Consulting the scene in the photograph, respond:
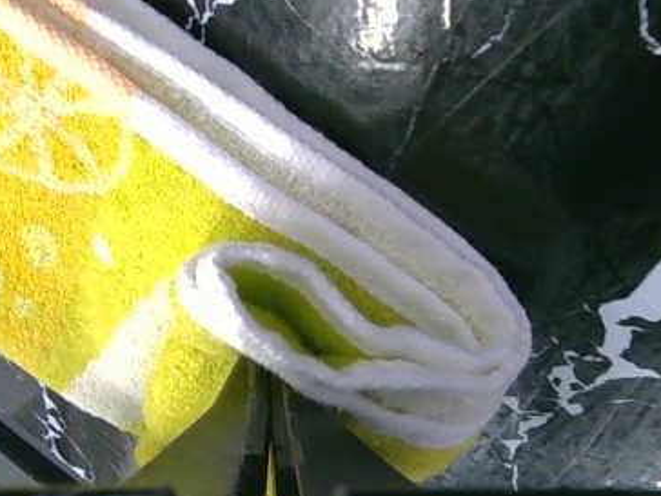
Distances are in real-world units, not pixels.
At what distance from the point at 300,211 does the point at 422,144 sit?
0.072 feet

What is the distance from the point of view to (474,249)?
11.6 cm

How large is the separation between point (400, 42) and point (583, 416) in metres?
0.070

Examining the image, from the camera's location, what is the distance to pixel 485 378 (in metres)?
0.113

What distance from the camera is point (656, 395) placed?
4.48 inches

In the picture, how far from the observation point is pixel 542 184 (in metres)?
0.103

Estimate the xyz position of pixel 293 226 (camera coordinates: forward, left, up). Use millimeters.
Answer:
(116, 6, 3)

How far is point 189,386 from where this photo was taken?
15.7 cm

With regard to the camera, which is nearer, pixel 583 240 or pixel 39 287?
pixel 583 240

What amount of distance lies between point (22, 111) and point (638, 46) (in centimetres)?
10.7

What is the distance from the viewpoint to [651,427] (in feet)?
0.387

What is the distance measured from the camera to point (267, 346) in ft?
0.380

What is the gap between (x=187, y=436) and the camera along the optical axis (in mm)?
94

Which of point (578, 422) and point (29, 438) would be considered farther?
point (29, 438)

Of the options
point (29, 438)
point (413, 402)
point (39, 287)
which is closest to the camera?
point (413, 402)

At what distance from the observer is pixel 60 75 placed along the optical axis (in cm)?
12.4

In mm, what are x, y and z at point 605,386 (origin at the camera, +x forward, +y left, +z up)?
(118, -45, -22)

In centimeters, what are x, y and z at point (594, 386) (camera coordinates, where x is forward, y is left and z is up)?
(11.9, -4.3, -2.3)

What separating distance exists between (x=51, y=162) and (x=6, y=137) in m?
0.012

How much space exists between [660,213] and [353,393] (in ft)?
0.169

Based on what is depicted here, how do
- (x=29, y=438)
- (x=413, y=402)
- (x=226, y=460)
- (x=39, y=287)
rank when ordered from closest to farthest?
(x=226, y=460) → (x=413, y=402) → (x=39, y=287) → (x=29, y=438)

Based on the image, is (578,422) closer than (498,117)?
No

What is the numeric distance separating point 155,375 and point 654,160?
0.117 meters
